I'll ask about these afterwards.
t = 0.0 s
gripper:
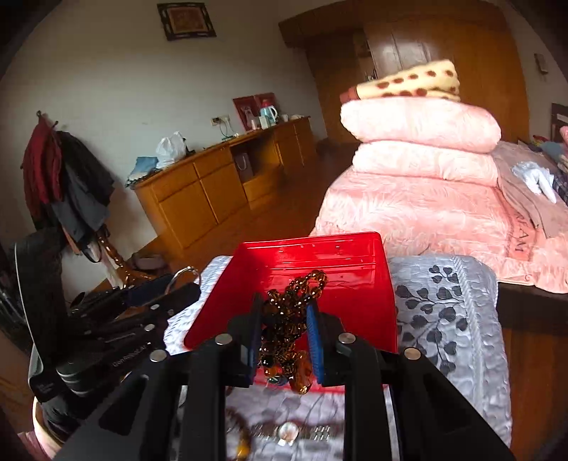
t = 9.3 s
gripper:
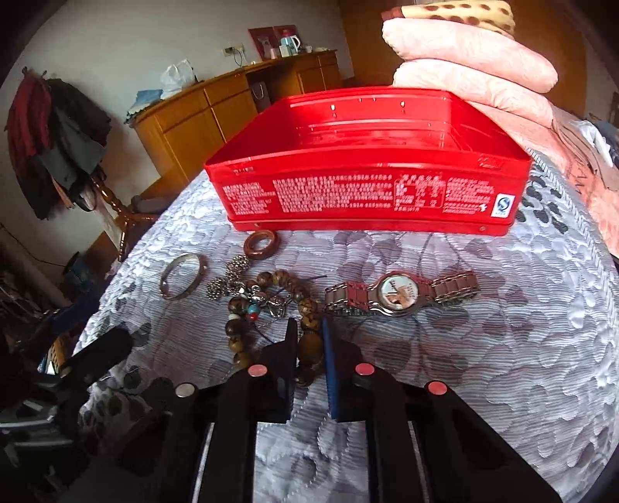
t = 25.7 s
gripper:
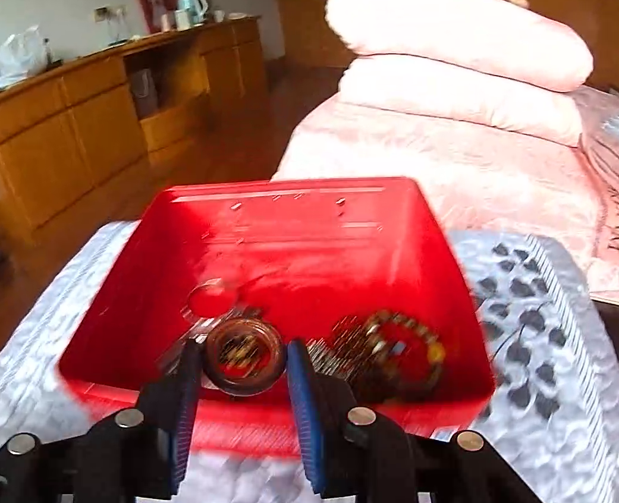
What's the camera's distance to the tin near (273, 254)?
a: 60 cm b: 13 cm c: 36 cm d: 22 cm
c: 36 cm
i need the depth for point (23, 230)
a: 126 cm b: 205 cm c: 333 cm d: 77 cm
a: 126 cm
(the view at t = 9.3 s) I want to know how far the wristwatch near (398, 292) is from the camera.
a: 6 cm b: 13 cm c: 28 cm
b: 13 cm
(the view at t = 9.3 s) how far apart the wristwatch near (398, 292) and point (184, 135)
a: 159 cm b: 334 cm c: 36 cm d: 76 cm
a: 159 cm
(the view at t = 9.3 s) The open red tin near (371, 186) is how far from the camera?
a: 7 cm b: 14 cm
b: 14 cm
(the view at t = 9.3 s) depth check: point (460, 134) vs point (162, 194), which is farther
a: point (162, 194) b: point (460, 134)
a: point (162, 194)
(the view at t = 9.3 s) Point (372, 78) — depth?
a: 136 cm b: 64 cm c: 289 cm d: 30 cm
c: 289 cm
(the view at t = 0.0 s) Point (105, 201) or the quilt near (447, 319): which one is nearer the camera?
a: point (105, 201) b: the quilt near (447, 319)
b: the quilt near (447, 319)
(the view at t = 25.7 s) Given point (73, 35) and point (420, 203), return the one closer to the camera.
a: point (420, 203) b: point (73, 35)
a: point (420, 203)
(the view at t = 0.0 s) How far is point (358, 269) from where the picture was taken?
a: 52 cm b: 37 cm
b: 37 cm
